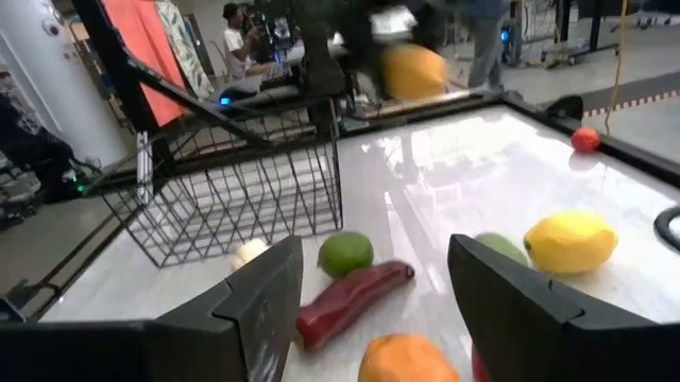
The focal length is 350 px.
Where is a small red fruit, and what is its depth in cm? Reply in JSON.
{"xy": [584, 138], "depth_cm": 45.9}
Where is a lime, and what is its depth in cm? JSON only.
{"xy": [345, 253], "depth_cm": 32.6}
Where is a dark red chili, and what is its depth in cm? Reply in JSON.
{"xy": [351, 297], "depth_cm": 27.9}
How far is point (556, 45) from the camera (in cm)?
393.4
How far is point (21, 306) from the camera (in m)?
0.39
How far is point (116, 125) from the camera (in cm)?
375.4
